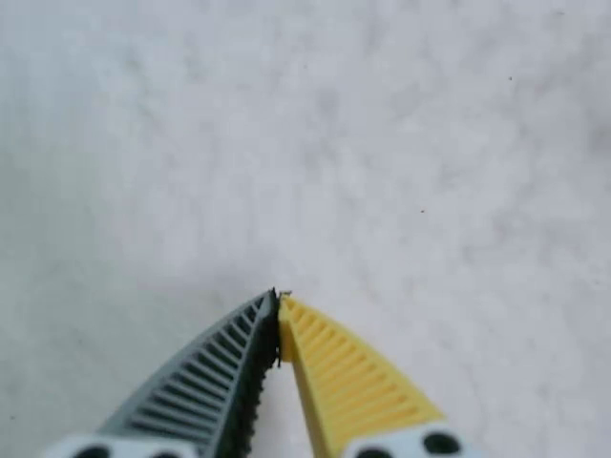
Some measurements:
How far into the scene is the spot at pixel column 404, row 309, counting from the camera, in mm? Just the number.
153
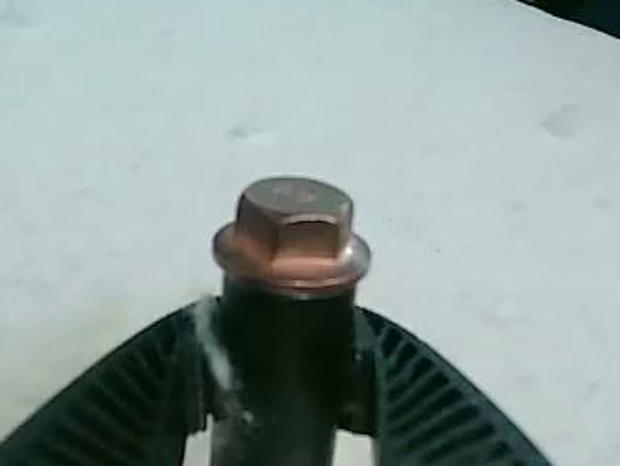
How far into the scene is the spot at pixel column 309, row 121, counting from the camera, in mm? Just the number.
350
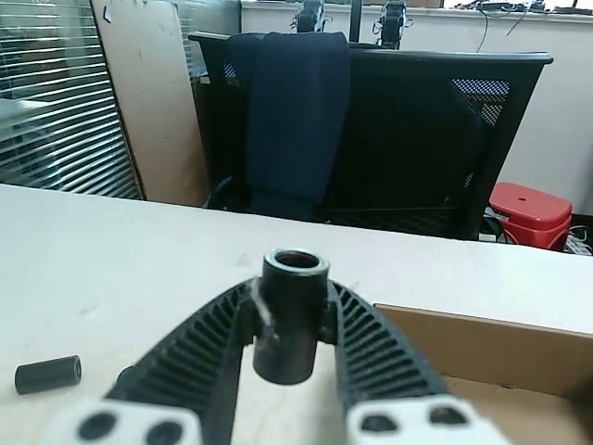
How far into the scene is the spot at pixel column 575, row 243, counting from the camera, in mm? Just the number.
2120
